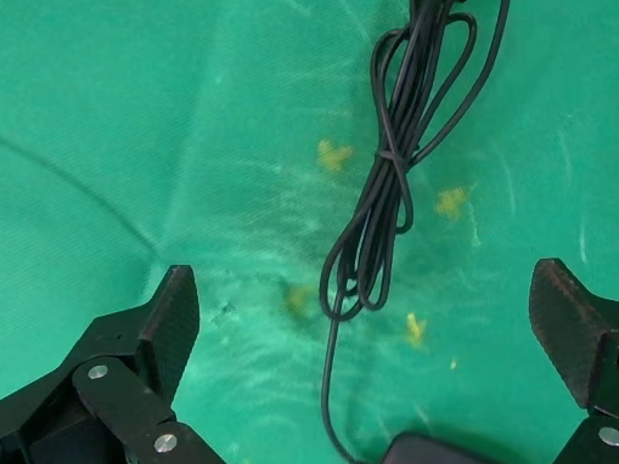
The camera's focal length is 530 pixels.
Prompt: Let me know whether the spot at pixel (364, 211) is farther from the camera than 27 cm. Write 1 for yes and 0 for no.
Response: 0

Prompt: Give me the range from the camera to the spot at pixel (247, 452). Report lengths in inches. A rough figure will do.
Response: Around 8 in.

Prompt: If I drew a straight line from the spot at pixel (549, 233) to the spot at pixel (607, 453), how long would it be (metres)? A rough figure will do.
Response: I get 0.16 m.

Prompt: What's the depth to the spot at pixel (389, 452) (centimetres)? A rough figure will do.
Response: 22 cm or so.

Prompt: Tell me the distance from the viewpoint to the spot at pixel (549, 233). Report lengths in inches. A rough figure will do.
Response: 9 in or so.

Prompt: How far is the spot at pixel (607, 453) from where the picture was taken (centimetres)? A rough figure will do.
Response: Around 7 cm.

